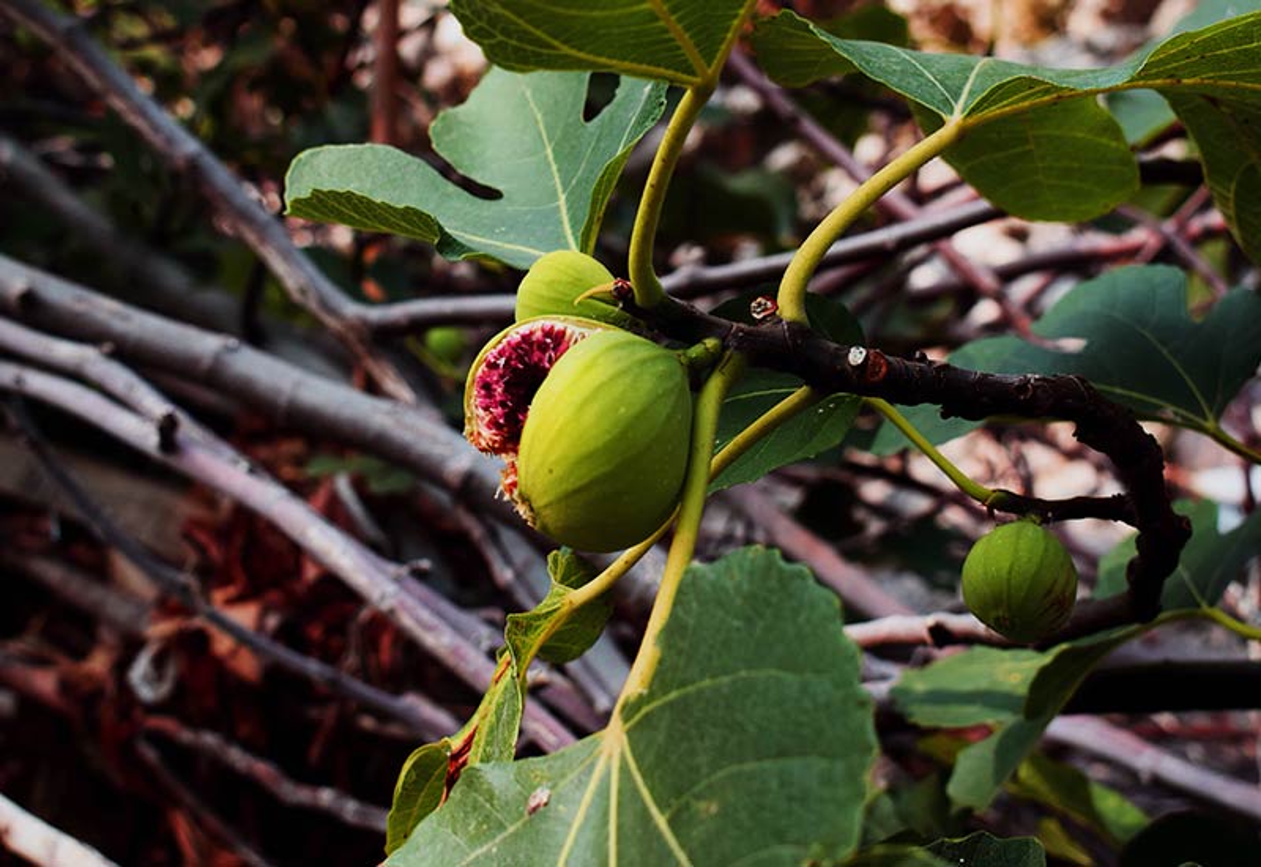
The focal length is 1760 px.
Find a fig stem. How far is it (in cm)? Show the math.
Location: (686, 520)
Edge pixels: (610, 725), (730, 353)
Span in pixels = sqrt((730 - 610)^2 + (725 - 353)^2) = 391 px
Actual span: about 7.6 cm
Distance = focal length * actual span / span in pixels = 1760 * 7.6 / 391 = 34.2 cm
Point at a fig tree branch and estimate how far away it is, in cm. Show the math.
Location: (982, 402)
Edge pixels: (628, 303), (1186, 530)
Span in pixels = sqrt((1186 - 628)^2 + (530 - 303)^2) = 602 px
Actual span: about 12.7 cm
Distance = focal length * actual span / span in pixels = 1760 * 12.7 / 602 = 37.1 cm
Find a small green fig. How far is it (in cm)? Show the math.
Location: (584, 427)
Edge pixels: (506, 330), (659, 525)
Span in pixels = sqrt((659 - 506)^2 + (525 - 330)^2) = 248 px
Actual span: about 4.7 cm
Distance = focal length * actual span / span in pixels = 1760 * 4.7 / 248 = 33.4 cm
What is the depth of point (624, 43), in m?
0.348
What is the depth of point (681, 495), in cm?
34.5
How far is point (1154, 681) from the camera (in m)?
0.491
